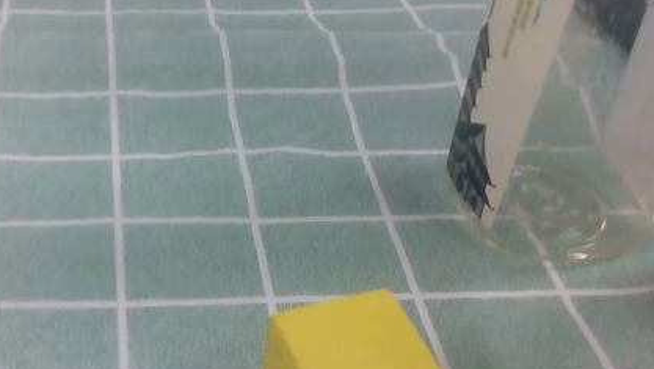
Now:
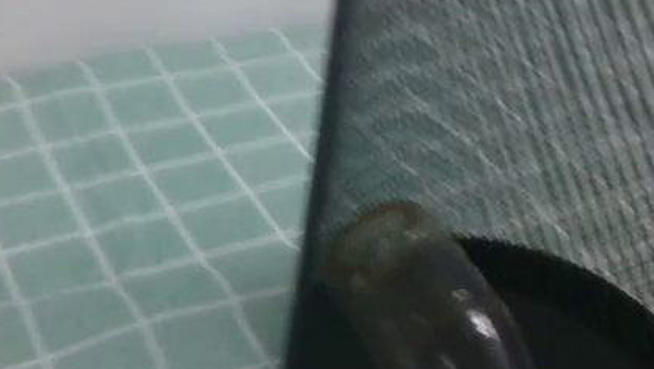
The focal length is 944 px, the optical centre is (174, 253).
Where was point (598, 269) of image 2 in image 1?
out of view
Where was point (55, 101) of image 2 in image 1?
out of view
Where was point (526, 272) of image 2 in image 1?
out of view
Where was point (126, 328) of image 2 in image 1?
out of view
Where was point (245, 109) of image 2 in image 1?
out of view
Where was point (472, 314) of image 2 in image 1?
out of view
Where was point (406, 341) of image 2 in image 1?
out of view
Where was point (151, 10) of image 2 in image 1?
out of view
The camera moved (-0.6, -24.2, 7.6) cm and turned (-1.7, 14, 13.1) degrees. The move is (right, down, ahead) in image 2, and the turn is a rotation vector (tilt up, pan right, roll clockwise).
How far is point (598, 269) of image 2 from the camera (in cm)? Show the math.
Same point in image 1: out of view, so can't triangulate
Depth ≈ 48.8 cm
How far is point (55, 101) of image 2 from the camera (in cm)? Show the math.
Same point in image 1: out of view, so can't triangulate
Depth ≈ 59.0 cm
